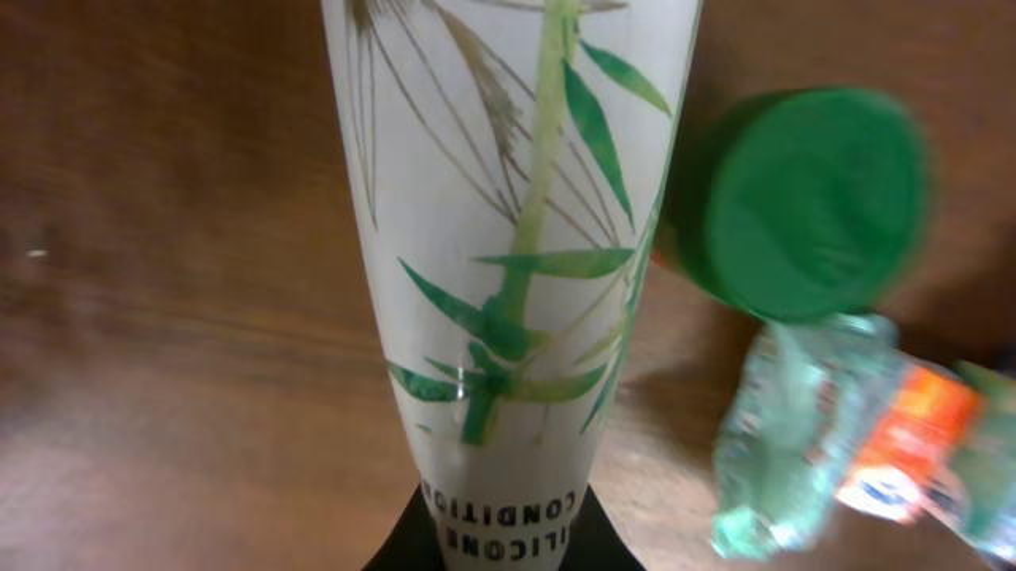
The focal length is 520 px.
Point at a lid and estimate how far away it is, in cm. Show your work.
Location: (799, 213)
Opposite edges: (677, 215), (924, 196)
Span in the image = √((924 - 677)² + (215 - 196)²) = 248 px
Actual span ≈ 6.9 cm
Depth = focal length × actual span / span in the image = 520 × 6.9 / 248 = 14.5 cm
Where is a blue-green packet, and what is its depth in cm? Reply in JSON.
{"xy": [819, 381], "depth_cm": 20.8}
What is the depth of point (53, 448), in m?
0.216
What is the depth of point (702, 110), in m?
0.216
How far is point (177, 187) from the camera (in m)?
0.198
